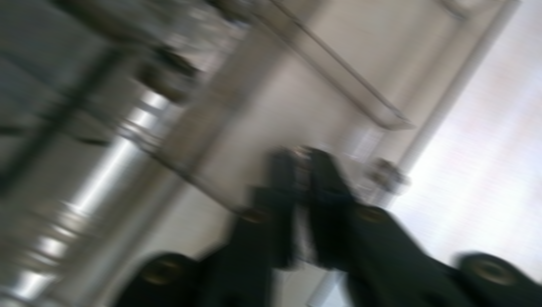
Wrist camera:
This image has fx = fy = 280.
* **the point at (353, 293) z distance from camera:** 0.069 metres.
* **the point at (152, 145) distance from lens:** 0.114 metres.
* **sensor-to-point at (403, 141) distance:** 0.138 metres.
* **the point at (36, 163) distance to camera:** 0.105 metres.
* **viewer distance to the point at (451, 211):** 0.144 metres.
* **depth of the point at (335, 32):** 0.131 metres.
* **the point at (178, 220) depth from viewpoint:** 0.116 metres.
